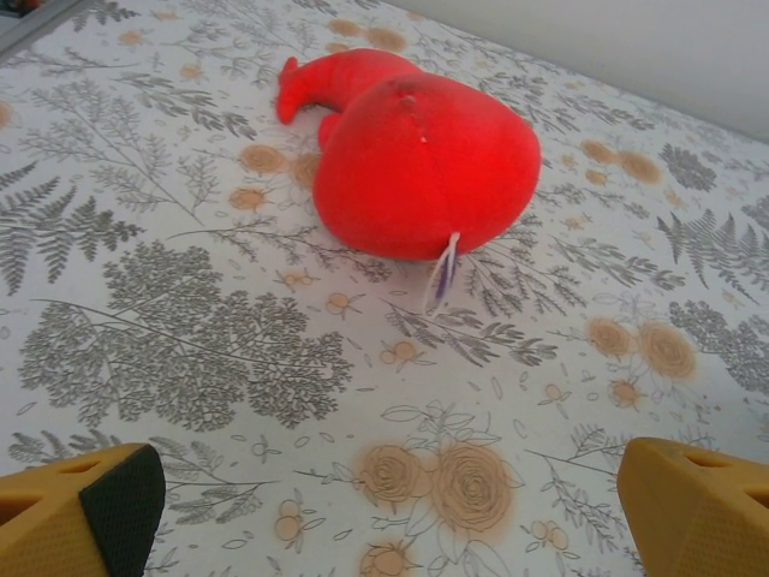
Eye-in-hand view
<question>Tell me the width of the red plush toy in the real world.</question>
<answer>Approximately 4.0 inches</answer>
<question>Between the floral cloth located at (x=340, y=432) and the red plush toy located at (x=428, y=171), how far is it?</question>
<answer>Approximately 5.3 inches</answer>
